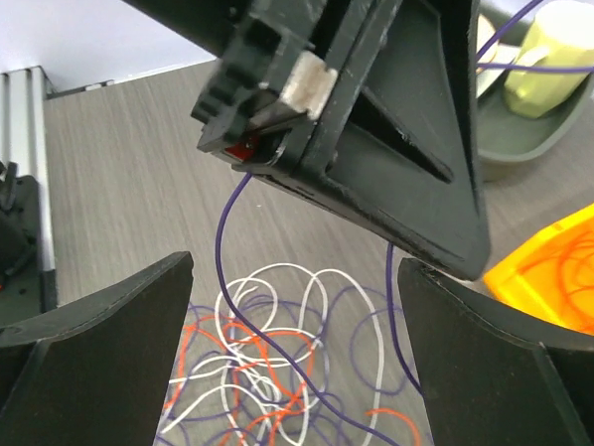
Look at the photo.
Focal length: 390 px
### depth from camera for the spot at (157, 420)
The spot at (157, 420) sits about 11.7 centimeters away.

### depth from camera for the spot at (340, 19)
The spot at (340, 19) sits about 7.8 centimeters away.

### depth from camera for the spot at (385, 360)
The spot at (385, 360) sits about 34.5 centimeters away.

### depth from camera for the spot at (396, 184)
The spot at (396, 184) sits about 10.6 centimeters away.

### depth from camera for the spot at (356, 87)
The spot at (356, 87) sits about 8.0 centimeters away.

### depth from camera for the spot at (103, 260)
The spot at (103, 260) sits about 39.8 centimeters away.

